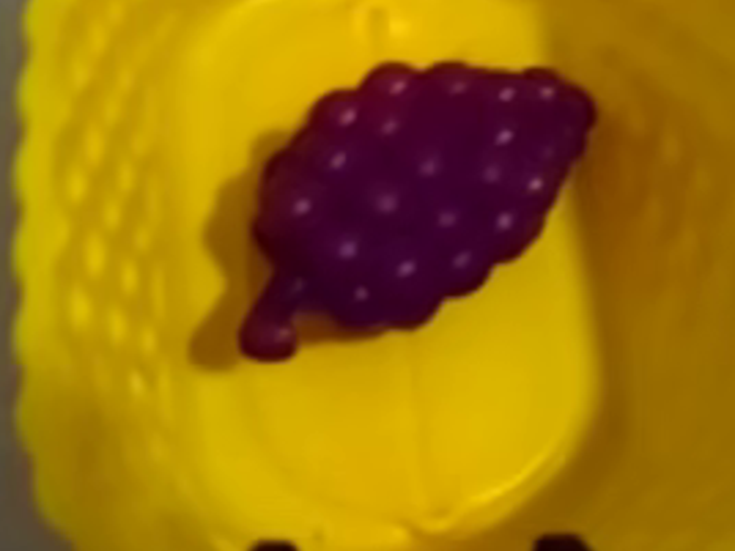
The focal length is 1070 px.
Jaw opening for the grapes @ (415,196), in inches? Leave out the unit.
=> 2.8
